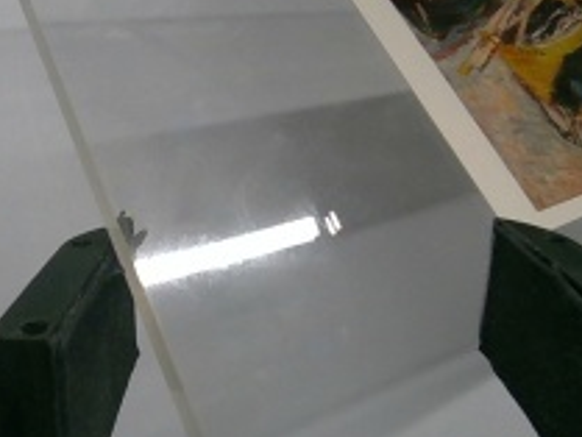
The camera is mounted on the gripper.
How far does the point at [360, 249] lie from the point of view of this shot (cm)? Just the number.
22.2

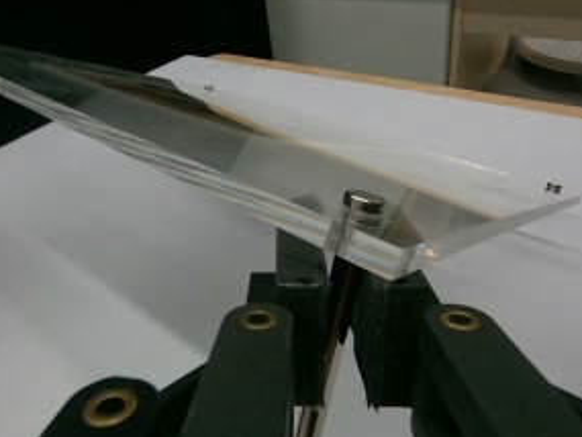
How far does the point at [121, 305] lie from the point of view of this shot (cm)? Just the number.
28.6

